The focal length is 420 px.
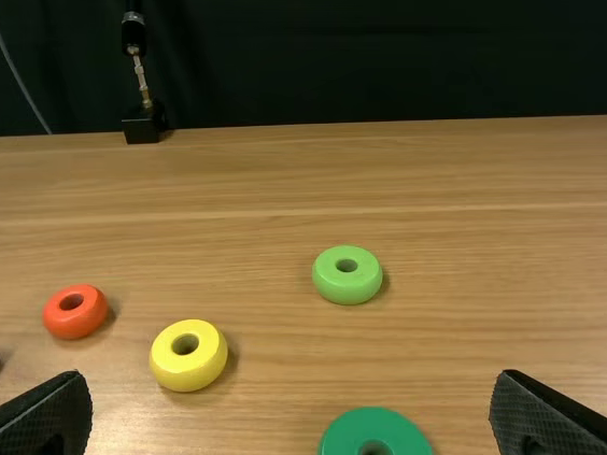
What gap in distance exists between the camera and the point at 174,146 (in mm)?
561

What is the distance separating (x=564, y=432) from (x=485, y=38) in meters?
0.65

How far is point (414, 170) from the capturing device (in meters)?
0.48

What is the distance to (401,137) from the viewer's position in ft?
1.82

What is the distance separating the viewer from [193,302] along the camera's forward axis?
31.7cm

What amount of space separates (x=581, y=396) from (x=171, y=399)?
0.798ft

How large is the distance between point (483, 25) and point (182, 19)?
426 mm

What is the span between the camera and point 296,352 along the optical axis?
27.6 cm

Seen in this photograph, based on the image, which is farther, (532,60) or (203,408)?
(532,60)

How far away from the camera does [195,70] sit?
2.104 feet

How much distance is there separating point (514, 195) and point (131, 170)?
0.43 meters

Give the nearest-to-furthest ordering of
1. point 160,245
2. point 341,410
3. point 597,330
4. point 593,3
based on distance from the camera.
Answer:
point 341,410 → point 597,330 → point 160,245 → point 593,3

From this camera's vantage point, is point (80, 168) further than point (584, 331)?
Yes

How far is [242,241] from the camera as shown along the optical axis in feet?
1.25

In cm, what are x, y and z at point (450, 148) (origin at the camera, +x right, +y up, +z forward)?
(18.0, 9.6, 52.2)

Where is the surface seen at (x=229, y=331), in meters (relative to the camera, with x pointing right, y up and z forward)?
(-0.052, -0.074, 0.292)

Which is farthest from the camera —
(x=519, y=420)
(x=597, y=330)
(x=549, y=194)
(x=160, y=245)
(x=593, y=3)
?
(x=593, y=3)

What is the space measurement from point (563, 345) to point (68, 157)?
0.58 m

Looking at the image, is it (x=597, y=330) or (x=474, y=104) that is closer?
(x=597, y=330)

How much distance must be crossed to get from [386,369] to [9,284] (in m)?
0.32

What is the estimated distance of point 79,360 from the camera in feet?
0.90

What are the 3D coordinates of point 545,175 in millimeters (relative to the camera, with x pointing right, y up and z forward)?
(260, 56, 460)

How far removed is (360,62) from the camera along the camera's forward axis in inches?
24.66
